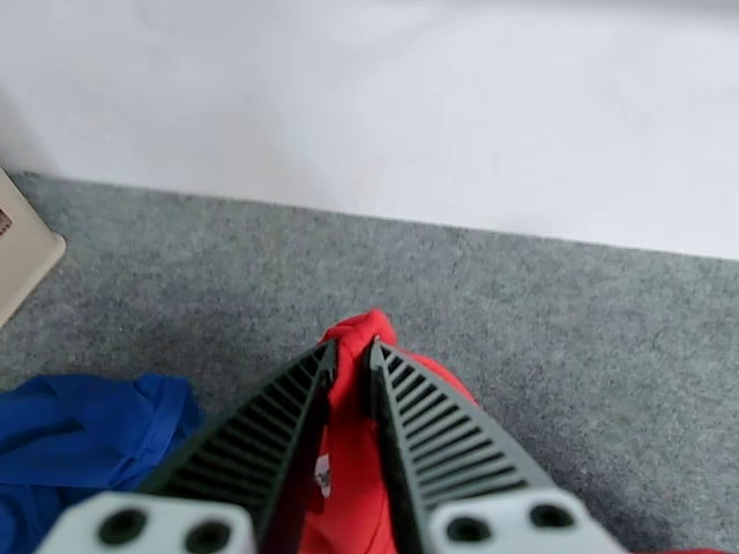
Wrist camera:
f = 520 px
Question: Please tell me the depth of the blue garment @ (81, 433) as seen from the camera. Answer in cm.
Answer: Roughly 35 centimeters.

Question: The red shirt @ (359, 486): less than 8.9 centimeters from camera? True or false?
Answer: false

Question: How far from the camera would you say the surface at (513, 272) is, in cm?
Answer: 43 centimeters, roughly.

